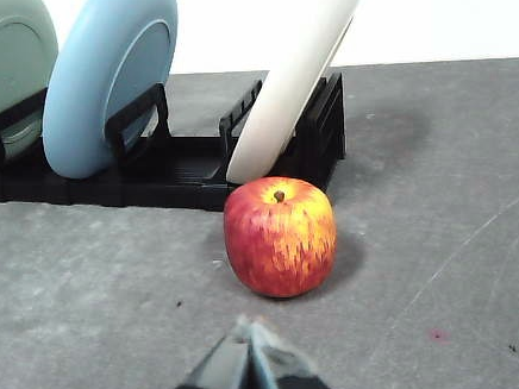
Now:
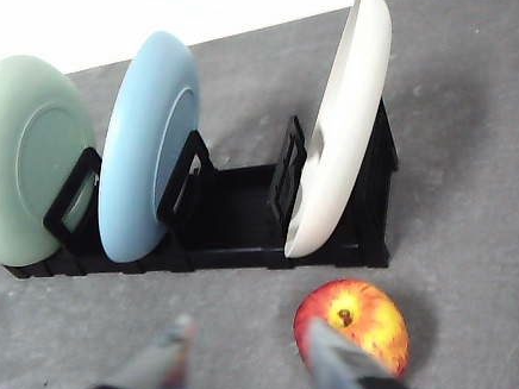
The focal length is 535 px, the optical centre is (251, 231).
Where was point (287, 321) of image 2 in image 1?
[213, 245]
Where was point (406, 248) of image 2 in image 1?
[342, 205]
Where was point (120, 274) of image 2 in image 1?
[44, 203]
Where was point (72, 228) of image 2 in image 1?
[8, 154]
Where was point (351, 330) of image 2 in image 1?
[285, 201]
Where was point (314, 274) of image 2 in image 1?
hidden
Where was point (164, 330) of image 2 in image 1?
[77, 244]
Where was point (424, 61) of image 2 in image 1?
[378, 101]
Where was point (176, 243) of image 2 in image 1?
[116, 174]
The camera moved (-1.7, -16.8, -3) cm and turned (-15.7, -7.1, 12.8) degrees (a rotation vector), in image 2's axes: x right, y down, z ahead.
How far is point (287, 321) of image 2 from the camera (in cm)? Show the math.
Same point in image 1: (213, 245)
Lens distortion: small
Corrected for the turn = (213, 245) rotated by (15.7, 7.1, -12.8) degrees = (267, 98)
Parallax in y = 98 - 321 = -223 px
Pixels from centre = 98 - 231 = -133 px
Depth = (focal length * move down - pixels from centre * move ahead) / parallax = (535 * (-16.8) - (-133) * (-3)) / (-223) = (-8988 - 399) / (-223) = -9387 / (-223) = 42.1 cm
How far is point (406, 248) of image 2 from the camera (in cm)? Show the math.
Same point in image 1: (342, 205)
Lens distortion: small
Corrected for the turn = (342, 205) rotated by (15.7, 7.1, -12.8) degrees = (393, 20)
Parallax in y = 20 - 248 = -228 px
Pixels from centre = 20 - 231 = -211 px
Depth = (focal length * move down - pixels from centre * move ahead) / parallax = (535 * (-16.8) - (-211) * (-3)) / (-228) = (-8988 - 633) / (-228) = -9621 / (-228) = 42.2 cm
